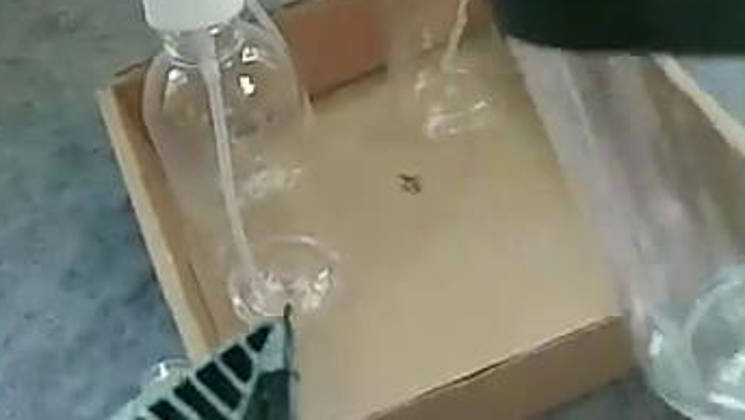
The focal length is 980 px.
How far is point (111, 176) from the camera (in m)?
0.352
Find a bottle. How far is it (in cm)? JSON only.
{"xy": [224, 107], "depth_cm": 23.7}
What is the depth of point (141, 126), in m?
0.330
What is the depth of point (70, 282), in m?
0.323
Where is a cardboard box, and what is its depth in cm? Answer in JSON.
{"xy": [475, 319], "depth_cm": 28.2}
